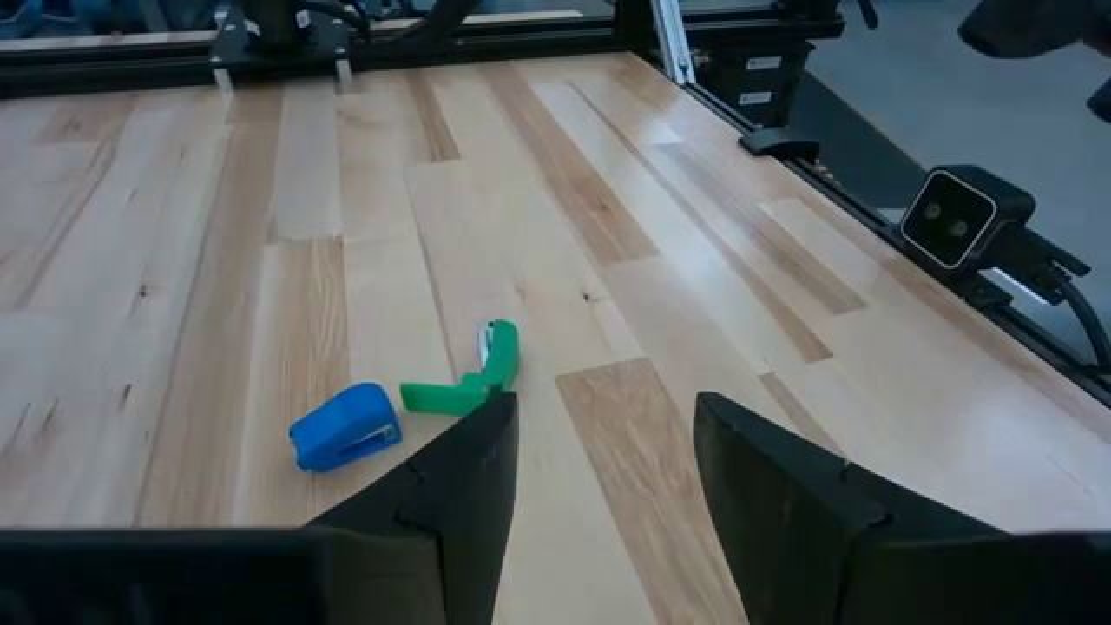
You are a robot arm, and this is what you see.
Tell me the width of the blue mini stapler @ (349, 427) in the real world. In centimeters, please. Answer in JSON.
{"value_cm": 2.4}
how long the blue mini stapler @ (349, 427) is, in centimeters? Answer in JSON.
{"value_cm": 3.7}
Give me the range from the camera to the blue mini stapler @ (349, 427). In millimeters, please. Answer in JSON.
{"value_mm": 210}
